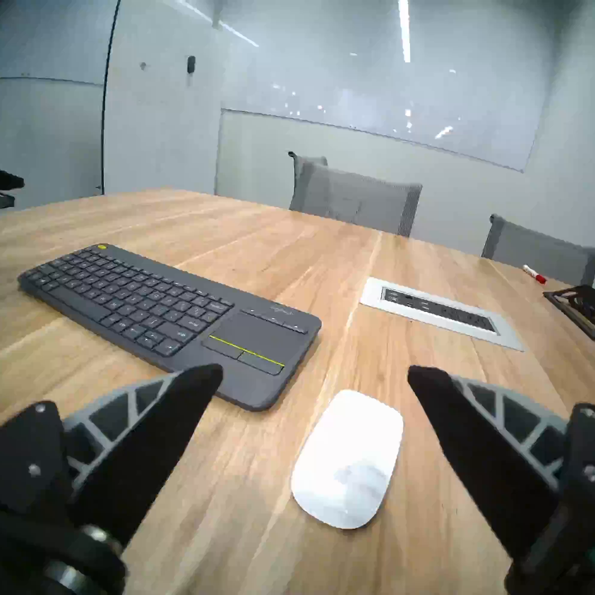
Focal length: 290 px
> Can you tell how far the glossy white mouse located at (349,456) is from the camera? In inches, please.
Roughly 7.0 in.
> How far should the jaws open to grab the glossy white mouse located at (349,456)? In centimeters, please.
5.8 cm
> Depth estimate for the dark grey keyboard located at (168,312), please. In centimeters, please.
About 28.1 cm from the camera.
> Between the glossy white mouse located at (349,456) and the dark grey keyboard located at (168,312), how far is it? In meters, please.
Looks like 0.214 m.
